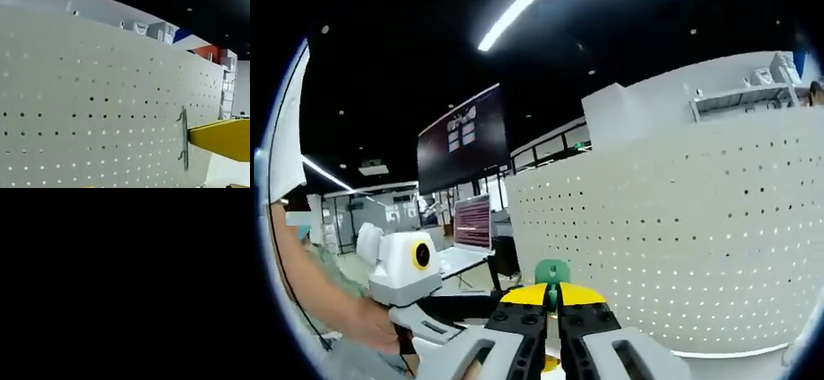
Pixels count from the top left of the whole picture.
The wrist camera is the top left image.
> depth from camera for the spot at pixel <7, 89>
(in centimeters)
19.8 cm.
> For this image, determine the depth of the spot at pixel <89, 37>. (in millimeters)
251 mm.
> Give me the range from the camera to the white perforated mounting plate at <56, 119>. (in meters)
0.238 m.
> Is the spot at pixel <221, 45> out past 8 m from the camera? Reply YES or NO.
NO.
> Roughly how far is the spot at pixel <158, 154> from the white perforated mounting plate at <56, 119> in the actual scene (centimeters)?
21.6 cm.
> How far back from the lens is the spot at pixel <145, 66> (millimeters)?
307 mm.
